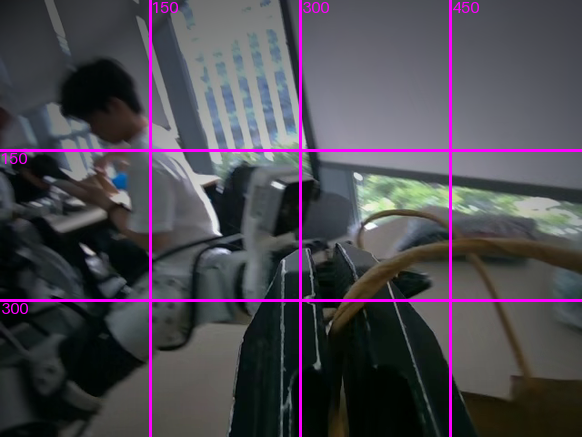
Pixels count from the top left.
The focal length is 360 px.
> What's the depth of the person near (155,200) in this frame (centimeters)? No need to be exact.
97 cm.
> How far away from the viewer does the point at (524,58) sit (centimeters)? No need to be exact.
66 cm.
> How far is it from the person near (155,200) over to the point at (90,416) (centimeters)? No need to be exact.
72 cm.
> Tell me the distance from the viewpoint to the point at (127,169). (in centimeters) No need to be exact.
97 cm.
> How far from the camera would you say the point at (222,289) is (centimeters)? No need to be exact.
32 cm.
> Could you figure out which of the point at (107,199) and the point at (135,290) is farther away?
The point at (107,199).
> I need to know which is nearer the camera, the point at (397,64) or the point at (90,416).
The point at (90,416).
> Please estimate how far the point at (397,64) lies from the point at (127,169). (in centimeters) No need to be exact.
75 cm.
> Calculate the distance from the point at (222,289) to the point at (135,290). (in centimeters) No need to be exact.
8 cm.
